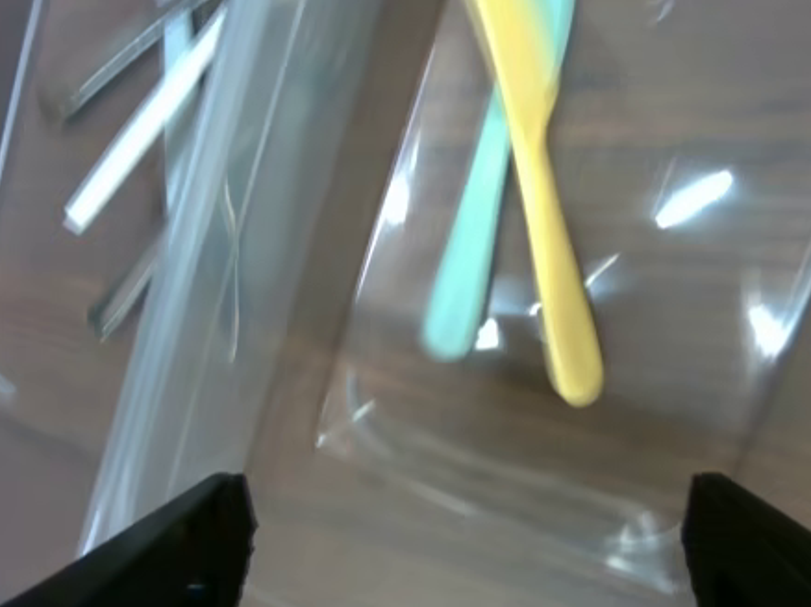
what vertical direction in the picture gets the gripper closer to the yellow plastic utensil seen at x=508, y=23, down or up? Up
Determine whether the gripper fingers lie to the left or right of the yellow plastic utensil seen at x=508, y=23 in image coordinates. Left
If the gripper moves 130 millimeters straight forward, do its fingertips undershoot the position level with the yellow plastic utensil seen at x=508, y=23? Yes
